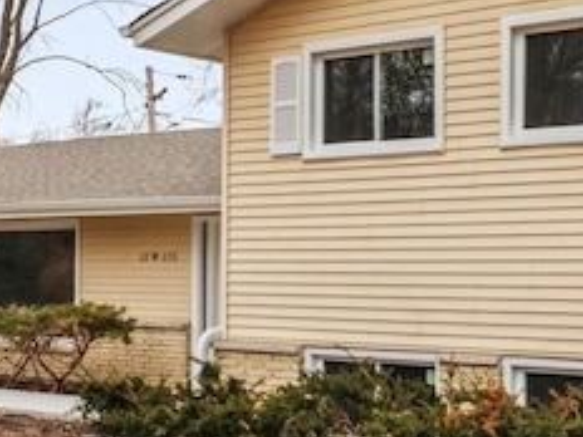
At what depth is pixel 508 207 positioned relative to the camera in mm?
8431

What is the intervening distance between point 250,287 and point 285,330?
0.56m

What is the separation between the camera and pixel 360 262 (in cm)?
933

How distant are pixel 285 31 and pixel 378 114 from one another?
1.28 metres

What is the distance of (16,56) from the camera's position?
29129 mm

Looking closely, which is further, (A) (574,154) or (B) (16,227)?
(B) (16,227)

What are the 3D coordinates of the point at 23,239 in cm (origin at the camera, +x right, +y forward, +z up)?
(-342, 1449, -27)

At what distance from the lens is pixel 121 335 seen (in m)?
12.7

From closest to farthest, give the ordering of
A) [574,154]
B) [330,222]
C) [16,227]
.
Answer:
1. [574,154]
2. [330,222]
3. [16,227]

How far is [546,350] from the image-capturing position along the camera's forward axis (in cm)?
817

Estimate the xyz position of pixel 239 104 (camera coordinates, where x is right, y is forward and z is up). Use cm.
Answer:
(-47, 1024, 106)

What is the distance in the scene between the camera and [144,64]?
3514 centimetres

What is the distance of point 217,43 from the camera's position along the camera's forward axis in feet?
35.5

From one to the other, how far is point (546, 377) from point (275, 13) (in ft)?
13.5

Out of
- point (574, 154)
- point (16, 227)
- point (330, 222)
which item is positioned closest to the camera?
point (574, 154)

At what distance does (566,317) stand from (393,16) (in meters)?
2.94

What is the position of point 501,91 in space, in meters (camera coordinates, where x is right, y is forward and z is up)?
(1.65, 8.46, 0.99)

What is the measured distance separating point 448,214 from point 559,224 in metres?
0.97

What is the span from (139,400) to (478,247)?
112 inches

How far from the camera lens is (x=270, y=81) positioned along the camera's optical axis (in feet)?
32.8

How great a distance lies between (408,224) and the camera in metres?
9.02

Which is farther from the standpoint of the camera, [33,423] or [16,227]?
[16,227]
